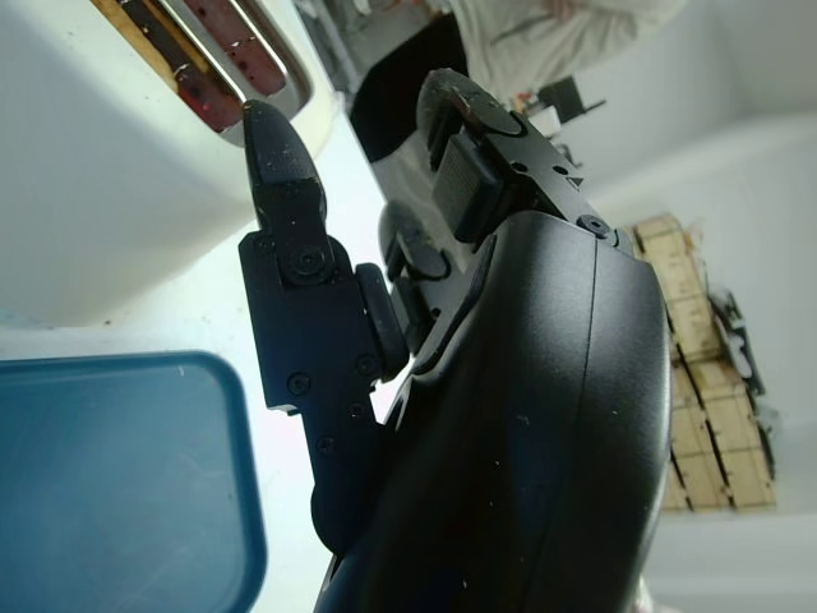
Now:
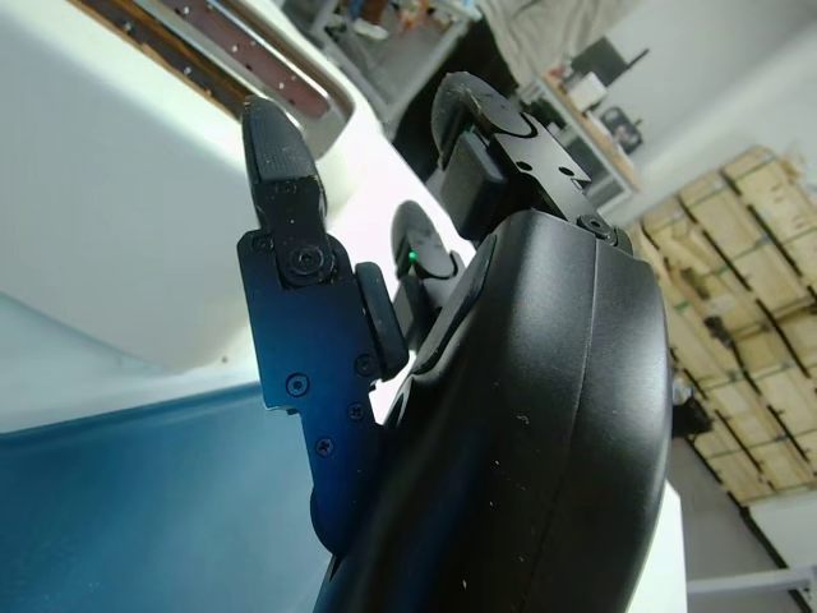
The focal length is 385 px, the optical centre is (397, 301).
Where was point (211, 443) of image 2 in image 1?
[71, 413]
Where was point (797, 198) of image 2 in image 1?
[688, 268]
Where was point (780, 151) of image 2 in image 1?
[686, 224]
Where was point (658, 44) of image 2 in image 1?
[616, 98]
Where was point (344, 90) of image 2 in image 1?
[304, 68]
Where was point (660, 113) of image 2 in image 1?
[600, 162]
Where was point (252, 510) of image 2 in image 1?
[107, 491]
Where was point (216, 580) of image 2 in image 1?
[52, 561]
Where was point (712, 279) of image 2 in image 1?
hidden
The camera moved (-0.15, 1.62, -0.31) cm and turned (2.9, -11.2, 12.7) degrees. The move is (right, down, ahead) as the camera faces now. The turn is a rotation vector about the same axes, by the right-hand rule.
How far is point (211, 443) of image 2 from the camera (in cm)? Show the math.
Same point in image 1: (71, 413)
Lens distortion: small
With the camera's turn undone = (71, 413) rotated by (-2.9, 11.2, -12.7) degrees = (208, 474)
Parallax in y = 474 - 443 = 31 px
Pixels from centre = 474 - 301 = 173 px
Depth = (focal length * move down - pixels from centre * move ahead) / parallax = (385 * 1.62 - 173 * (-0.31)) / 31 = (623.7 - (-53.63)) / 31 = 677.33 / 31 = 21.8 cm
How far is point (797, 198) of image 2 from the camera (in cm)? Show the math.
Same point in image 1: (688, 268)
Lens distortion: too large to triangulate
Estimated depth ≈ 218.8 cm
